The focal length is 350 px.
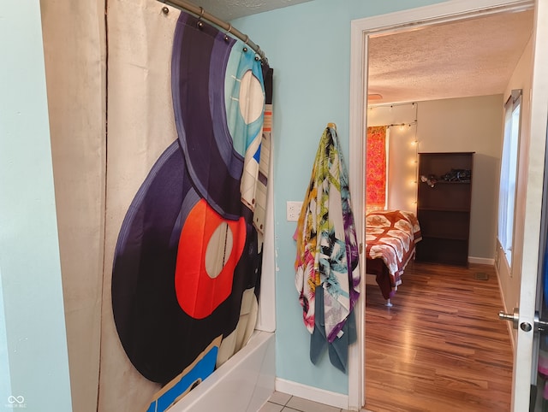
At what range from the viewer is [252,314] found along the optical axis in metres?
2.18

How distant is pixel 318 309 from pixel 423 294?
2.55m

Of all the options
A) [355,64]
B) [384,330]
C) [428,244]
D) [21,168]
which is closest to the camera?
[21,168]

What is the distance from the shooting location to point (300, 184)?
6.95ft

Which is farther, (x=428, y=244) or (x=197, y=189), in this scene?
(x=428, y=244)

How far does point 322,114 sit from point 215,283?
111 centimetres

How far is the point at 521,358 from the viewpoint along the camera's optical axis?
1089 mm

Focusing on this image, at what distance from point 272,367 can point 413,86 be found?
377 centimetres

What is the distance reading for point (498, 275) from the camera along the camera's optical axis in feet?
14.2

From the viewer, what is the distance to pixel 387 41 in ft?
8.90

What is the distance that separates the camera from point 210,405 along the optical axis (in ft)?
5.41

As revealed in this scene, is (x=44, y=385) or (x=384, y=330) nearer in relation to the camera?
(x=44, y=385)

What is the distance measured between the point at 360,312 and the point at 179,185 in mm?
1281

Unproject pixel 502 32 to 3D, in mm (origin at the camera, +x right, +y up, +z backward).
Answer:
(1669, 1268, -2547)

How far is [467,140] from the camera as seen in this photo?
5.11 metres

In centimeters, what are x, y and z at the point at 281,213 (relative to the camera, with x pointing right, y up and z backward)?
(5, -5, -219)

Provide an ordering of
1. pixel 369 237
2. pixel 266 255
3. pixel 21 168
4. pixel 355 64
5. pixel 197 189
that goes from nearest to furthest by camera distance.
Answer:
pixel 21 168
pixel 197 189
pixel 355 64
pixel 266 255
pixel 369 237

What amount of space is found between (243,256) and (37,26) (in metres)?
1.51

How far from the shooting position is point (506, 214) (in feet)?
12.0

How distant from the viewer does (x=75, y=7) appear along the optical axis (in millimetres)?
968

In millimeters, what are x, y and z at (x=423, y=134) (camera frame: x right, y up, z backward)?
(2320, 1110, -5406)

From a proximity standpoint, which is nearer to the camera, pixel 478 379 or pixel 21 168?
pixel 21 168

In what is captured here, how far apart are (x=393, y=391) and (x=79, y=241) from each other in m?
2.16
